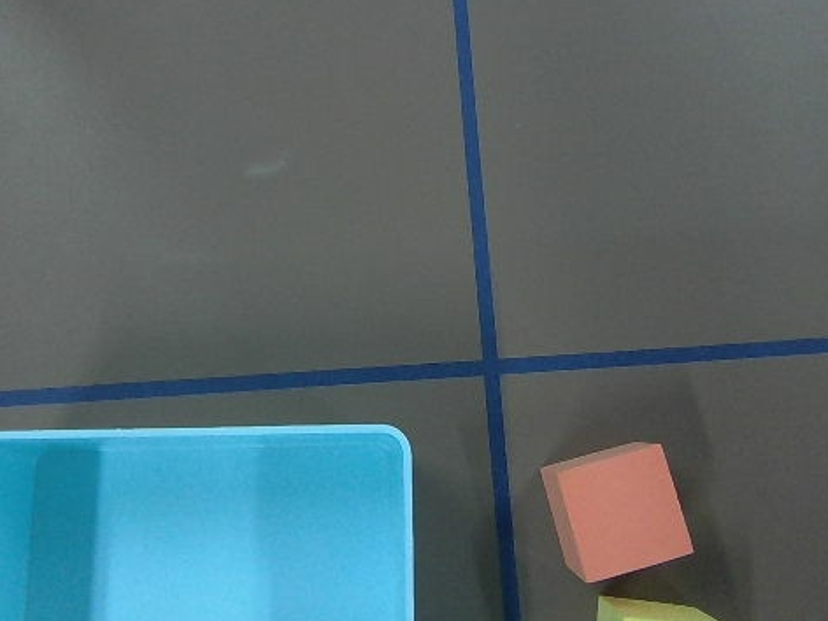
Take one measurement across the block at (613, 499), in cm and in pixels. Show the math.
True size ≈ 6.5 cm
Edge pixels: (600, 451), (633, 569)
Size in pixels = √((633 - 600)² + (569 - 451)²) = 123 px
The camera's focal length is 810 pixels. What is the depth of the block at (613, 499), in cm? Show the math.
Depth = focal length × true size / size in pixels = 810 × 6.5 / 123 = 42.8 cm
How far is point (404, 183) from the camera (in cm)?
55.7
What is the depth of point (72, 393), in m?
0.523
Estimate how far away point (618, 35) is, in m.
0.584
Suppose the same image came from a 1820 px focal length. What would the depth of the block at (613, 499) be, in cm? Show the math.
Depth = focal length × true size / size in pixels = 1820 × 6.5 / 123 = 96.2 cm
